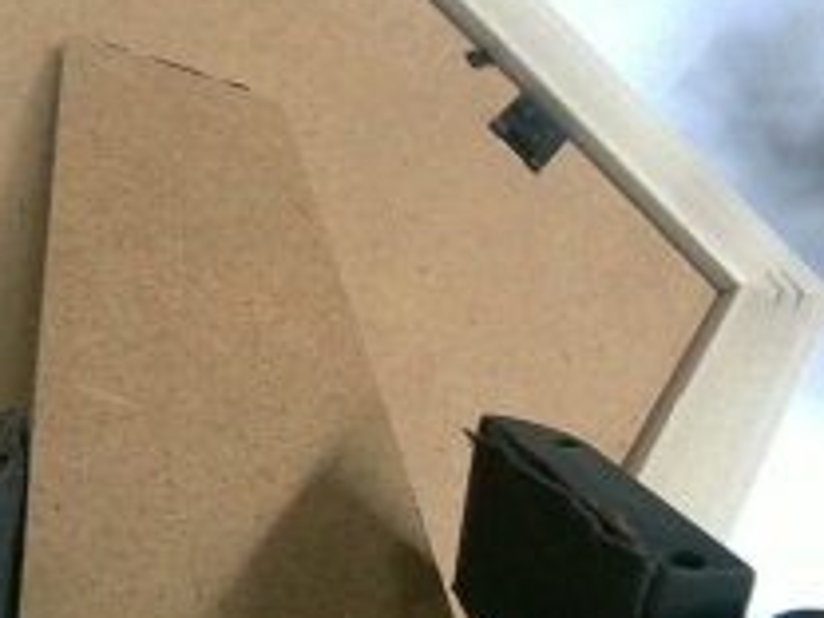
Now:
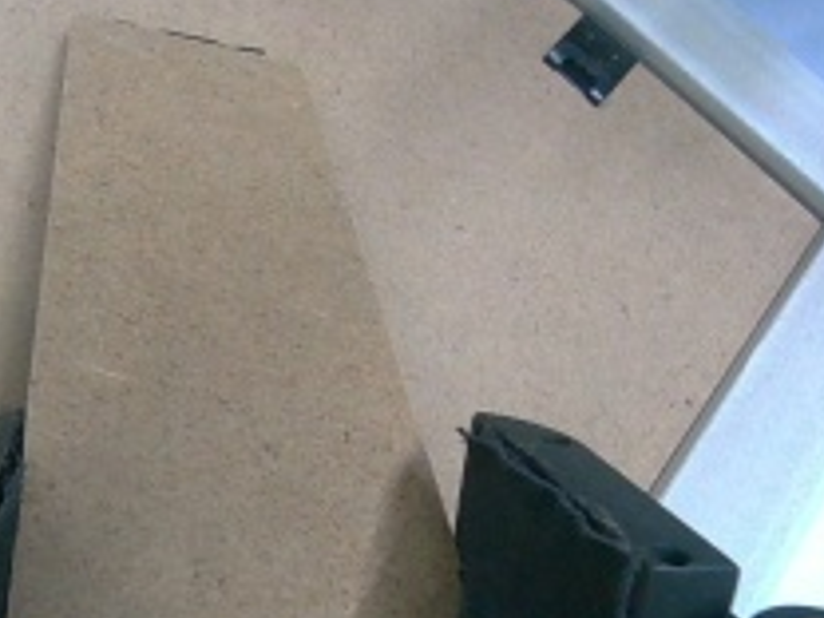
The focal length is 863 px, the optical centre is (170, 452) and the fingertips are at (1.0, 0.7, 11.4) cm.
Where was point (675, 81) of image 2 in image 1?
[599, 159]
